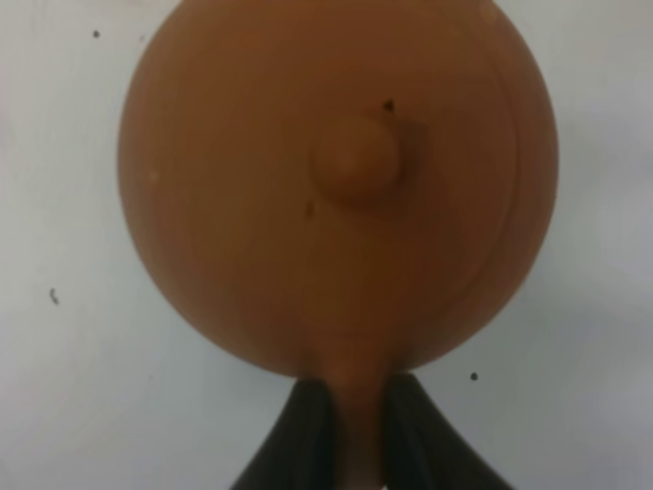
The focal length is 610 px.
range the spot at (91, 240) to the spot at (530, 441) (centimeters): 18.6
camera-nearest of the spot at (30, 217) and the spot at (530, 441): spot at (30, 217)
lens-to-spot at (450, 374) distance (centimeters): 24.4
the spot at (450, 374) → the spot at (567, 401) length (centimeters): 5.1
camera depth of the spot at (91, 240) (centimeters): 21.7
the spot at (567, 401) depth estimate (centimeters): 25.1
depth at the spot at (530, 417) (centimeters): 24.9
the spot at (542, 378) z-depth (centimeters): 24.9
